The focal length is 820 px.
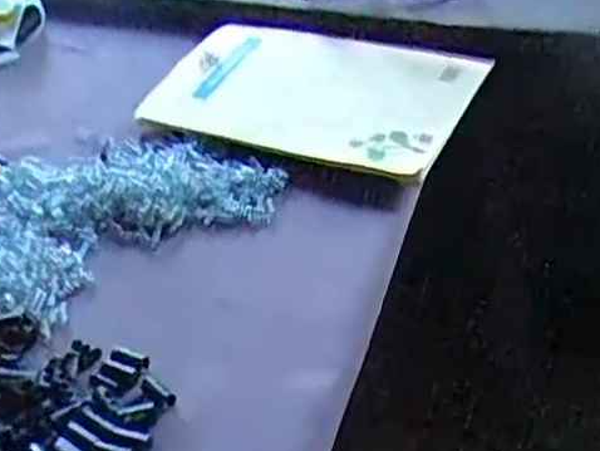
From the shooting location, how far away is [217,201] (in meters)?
0.503

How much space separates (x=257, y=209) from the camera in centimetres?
49.7

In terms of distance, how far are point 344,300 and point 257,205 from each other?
100 mm

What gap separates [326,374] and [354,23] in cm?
34.1

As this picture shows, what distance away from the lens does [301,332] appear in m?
0.425

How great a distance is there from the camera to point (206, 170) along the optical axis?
523mm

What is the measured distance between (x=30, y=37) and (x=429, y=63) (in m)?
0.323

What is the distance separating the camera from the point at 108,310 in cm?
44.5

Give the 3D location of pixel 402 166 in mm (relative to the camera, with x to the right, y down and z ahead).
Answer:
(62, -36, 495)

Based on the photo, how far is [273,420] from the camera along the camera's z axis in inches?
15.26

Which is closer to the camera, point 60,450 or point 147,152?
point 60,450

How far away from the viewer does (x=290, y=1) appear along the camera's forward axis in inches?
26.50

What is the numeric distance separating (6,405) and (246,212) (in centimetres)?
17.3

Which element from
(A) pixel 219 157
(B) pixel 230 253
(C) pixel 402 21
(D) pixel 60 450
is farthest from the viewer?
(C) pixel 402 21

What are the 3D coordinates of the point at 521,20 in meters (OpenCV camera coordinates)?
(0.253, -0.233, 0.936)

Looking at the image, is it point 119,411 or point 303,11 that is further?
point 303,11

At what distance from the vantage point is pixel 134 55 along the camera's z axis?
62.2cm

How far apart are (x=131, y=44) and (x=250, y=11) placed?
0.095 metres

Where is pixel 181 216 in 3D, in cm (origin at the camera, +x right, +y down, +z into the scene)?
(-7.1, -0.5, 49.9)

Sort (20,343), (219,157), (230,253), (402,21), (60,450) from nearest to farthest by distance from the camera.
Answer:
(60,450) → (20,343) → (230,253) → (219,157) → (402,21)

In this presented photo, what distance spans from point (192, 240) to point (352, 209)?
0.096m

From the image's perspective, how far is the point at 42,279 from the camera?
465 mm

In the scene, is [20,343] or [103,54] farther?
[103,54]
